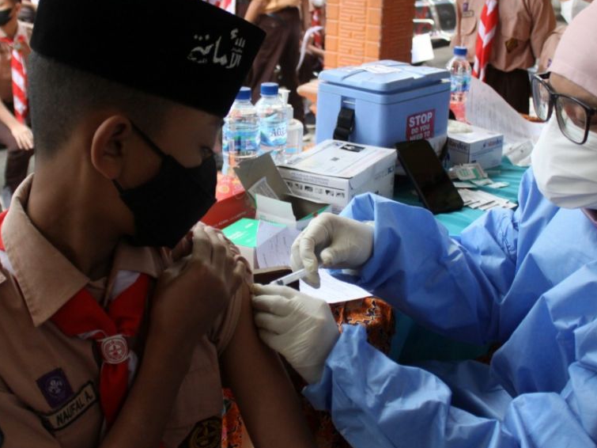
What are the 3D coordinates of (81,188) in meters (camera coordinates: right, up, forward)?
(-0.36, 0.06, 1.19)

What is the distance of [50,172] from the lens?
1203 mm

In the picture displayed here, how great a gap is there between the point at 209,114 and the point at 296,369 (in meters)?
0.53

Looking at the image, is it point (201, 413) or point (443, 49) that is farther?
point (443, 49)

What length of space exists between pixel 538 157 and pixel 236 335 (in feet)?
2.47

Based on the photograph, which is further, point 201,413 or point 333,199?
point 333,199

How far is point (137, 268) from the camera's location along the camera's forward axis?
1.30 m

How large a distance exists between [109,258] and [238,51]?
1.43 ft

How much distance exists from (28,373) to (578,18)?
120 centimetres

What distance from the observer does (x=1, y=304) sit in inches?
45.2

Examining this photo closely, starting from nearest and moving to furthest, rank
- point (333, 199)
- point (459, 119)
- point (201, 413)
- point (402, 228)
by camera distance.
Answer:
1. point (201, 413)
2. point (402, 228)
3. point (333, 199)
4. point (459, 119)

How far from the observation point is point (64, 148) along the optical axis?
3.84 ft

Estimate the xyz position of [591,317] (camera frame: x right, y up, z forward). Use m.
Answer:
(0.55, -0.17, 1.39)

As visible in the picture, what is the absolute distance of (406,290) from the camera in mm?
1726

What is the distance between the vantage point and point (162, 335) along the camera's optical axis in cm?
123

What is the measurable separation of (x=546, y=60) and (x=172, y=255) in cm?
317

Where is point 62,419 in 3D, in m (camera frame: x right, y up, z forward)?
(-0.38, -0.32, 1.20)

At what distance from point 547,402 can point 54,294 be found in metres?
0.86

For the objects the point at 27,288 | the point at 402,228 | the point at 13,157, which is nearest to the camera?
the point at 27,288

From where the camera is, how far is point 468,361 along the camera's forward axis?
177cm

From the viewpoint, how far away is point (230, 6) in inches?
259

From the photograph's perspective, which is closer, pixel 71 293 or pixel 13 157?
pixel 71 293

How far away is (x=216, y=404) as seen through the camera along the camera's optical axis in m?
1.41
